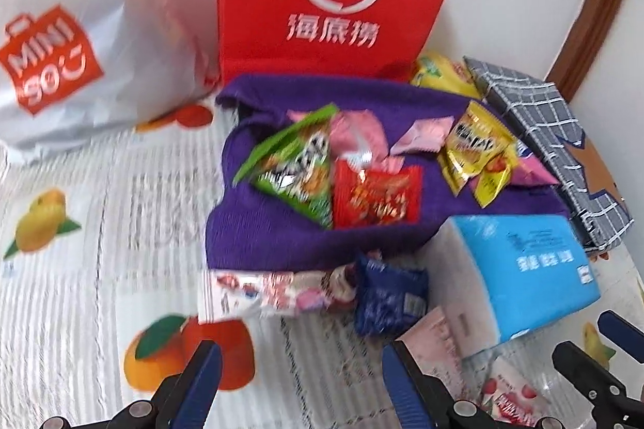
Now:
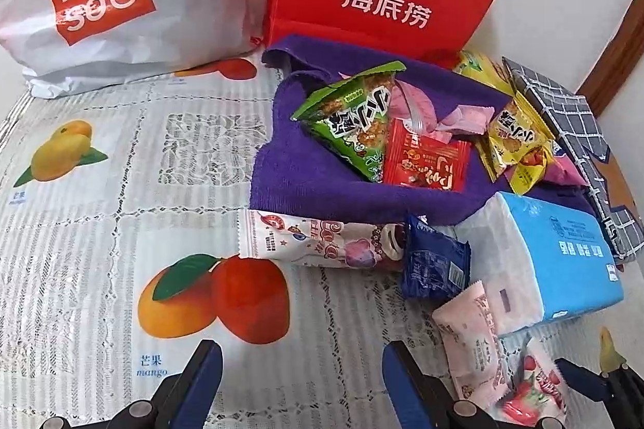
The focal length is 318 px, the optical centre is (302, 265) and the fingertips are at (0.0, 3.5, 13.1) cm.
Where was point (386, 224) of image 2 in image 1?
[335, 269]
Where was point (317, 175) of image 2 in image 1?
[266, 230]
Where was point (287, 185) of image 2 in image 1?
[239, 243]
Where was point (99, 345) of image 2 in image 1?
[96, 401]
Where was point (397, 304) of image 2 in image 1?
[356, 340]
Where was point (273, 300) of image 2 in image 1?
[239, 349]
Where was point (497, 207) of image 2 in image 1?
[449, 234]
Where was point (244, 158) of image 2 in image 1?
[203, 215]
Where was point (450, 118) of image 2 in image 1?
[406, 138]
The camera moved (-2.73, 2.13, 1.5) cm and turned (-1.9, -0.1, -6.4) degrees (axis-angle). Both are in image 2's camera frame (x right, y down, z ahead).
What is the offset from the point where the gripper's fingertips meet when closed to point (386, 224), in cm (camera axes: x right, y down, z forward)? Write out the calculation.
Match in image 1: (335, 269)
Lens distortion: small
With the camera's turn undone = (335, 269) rotated by (1.9, 0.1, 6.4) degrees = (335, 262)
Shift in x = 335 − 386 = -51 px
Pixels from centre = 335 − 302 = 33 px
Depth = (focal length × move right − pixels from centre × move ahead) ÷ shift = (318 × (-2.73) − 33 × 1.5) ÷ (-51) = (-868.14 − 49.5) ÷ (-51) = -917.64 ÷ (-51) = 18.0 cm
Right of the camera ≈ 4.9 cm
Down from the camera ≈ -2.4 cm
From the fingertips = (right, down, depth) − fingertips = (4.9, -2.4, 18.0) − (0.0, 3.5, 13.1) = (4.9, -5.9, 4.9) cm
If I closed now, would that point be between the fingertips? no
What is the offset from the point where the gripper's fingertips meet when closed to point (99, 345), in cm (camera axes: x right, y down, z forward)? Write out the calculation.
Match in image 1: (96, 401)
Lens distortion: too large to triangulate
Estimated depth ≈ 13.8 cm
Right of the camera ≈ -10.6 cm
Down from the camera ≈ 4.2 cm
From the fingertips = (right, down, depth) − fingertips = (-10.6, 4.2, 13.8) − (0.0, 3.5, 13.1) = (-10.6, 0.7, 0.7) cm
If I closed now, would that point be between the fingertips? no
